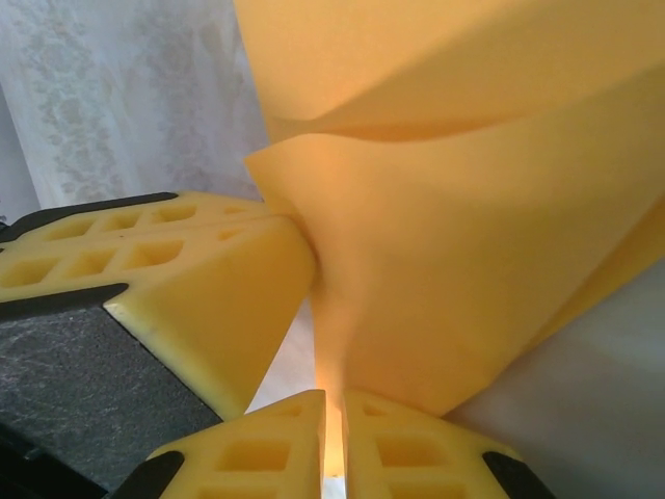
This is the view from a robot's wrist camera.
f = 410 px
The spot at pixel column 296, row 260 is at a depth of 8.2 centimetres.
Between the spot at pixel column 106, row 209 and the spot at pixel column 422, row 454, the one closer to the camera is the spot at pixel column 422, row 454.
From where the picture was taken, the spot at pixel column 221, row 441 is about 6.8 centimetres away.
The estimated distance from the spot at pixel column 440, row 53 to the spot at pixel column 221, row 441 is 6.9 centimetres.
The distance between the lens and the spot at pixel column 411, row 186 is 6.4 centimetres.
A string stretched from the spot at pixel column 422, row 454 to the spot at pixel column 44, row 442 would measure 6.5 centimetres.
